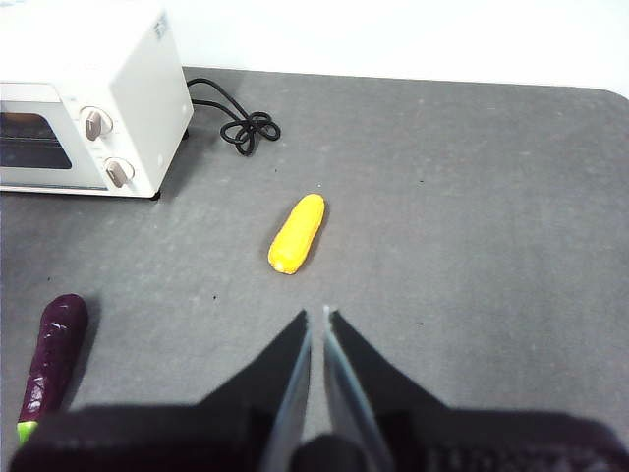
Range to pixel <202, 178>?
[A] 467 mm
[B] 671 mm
[B]
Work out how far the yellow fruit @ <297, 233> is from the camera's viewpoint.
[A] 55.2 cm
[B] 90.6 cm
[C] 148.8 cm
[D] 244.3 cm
[A]
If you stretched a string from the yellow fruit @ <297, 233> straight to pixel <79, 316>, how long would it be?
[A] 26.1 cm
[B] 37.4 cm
[A]
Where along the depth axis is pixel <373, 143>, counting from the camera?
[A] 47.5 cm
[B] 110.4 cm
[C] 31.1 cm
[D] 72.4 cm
[D]
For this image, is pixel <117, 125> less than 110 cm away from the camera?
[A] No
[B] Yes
[B]
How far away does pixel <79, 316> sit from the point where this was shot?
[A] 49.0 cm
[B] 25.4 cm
[A]
